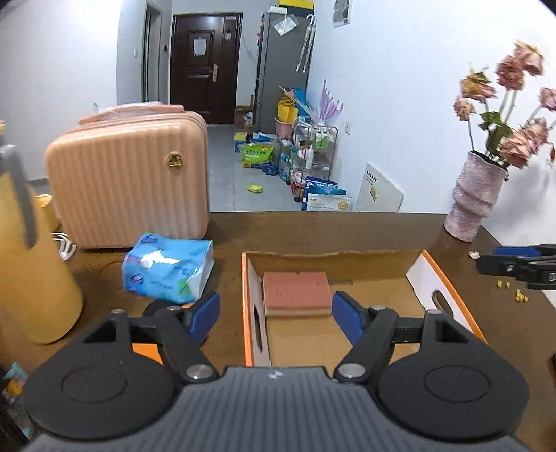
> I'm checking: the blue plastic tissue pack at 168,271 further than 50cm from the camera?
Nope
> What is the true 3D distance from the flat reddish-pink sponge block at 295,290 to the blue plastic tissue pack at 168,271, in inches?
7.4in
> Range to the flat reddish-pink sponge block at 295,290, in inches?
14.8in
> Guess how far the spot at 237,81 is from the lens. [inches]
152.0in
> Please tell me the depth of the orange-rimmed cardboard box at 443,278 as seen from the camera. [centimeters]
36.8cm
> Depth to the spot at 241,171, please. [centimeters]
266.1cm
